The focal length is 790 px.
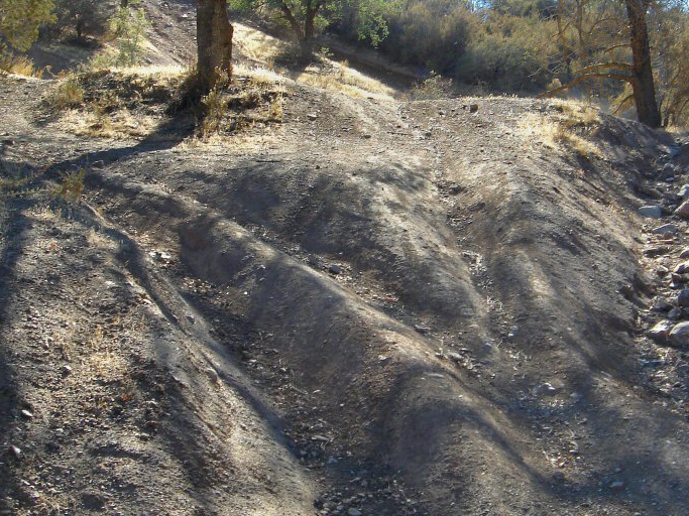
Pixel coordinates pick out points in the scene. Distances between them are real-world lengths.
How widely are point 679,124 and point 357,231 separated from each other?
962 centimetres

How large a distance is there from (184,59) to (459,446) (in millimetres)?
19424

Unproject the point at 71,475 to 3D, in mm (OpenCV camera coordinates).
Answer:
(-1379, 1098, 4068)

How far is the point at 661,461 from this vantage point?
15.5ft

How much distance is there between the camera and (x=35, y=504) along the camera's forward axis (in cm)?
389

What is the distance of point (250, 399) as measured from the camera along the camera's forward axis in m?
5.12

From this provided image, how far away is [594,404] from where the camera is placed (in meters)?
5.21

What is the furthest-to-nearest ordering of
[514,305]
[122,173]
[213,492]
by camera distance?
[122,173] > [514,305] > [213,492]

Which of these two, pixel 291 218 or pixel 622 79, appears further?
pixel 622 79

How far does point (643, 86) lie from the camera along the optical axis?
12.5 meters

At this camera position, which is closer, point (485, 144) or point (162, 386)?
point (162, 386)

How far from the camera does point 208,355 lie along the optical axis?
17.2 ft

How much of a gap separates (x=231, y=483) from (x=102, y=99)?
6.73 metres

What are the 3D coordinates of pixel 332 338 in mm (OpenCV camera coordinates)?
(-82, 562, 5531)

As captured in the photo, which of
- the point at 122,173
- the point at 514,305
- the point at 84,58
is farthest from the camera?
the point at 84,58

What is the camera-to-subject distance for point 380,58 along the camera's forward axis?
27.5m

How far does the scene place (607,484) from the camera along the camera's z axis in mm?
4649

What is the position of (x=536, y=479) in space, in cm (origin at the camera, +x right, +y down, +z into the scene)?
(114, 132, 465)

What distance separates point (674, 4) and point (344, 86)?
7695 millimetres

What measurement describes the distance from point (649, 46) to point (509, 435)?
986cm

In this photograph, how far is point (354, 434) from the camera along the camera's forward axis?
4.96 meters

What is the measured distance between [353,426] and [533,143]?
519 cm

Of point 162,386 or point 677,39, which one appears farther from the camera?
point 677,39
